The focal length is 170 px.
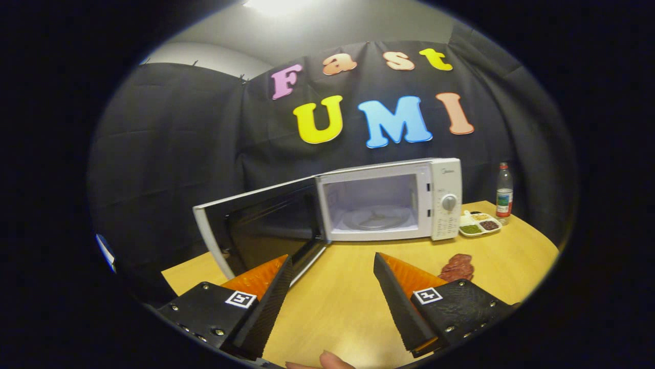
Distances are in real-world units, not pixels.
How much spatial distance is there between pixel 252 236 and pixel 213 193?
86.4 cm

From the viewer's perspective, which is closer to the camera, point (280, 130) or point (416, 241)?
point (416, 241)

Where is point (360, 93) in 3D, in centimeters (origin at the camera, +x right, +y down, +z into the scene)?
(15.6, -61.9, 77.3)

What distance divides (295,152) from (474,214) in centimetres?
95.2

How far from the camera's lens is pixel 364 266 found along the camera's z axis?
13.95 inches

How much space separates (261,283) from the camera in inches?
3.44

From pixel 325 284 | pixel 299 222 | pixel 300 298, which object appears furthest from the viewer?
pixel 299 222

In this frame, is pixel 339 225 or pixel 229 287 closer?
pixel 229 287

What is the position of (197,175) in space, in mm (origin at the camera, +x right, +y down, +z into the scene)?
(-805, -110, 759)

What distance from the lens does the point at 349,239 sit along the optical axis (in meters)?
0.483

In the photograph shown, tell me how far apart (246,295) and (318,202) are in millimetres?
390

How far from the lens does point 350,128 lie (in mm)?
820

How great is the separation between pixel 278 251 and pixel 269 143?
35.77 inches

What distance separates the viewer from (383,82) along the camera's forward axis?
72.0cm

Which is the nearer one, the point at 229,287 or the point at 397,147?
the point at 229,287

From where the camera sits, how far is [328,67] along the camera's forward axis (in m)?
0.813

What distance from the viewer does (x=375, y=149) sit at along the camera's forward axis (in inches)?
31.08

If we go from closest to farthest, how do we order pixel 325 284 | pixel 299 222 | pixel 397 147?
pixel 325 284
pixel 299 222
pixel 397 147

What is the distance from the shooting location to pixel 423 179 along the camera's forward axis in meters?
0.341

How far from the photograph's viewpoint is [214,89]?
0.794m

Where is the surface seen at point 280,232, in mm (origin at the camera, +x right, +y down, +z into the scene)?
(-103, 94, 313)

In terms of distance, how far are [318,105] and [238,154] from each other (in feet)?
2.168

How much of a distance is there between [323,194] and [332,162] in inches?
18.58
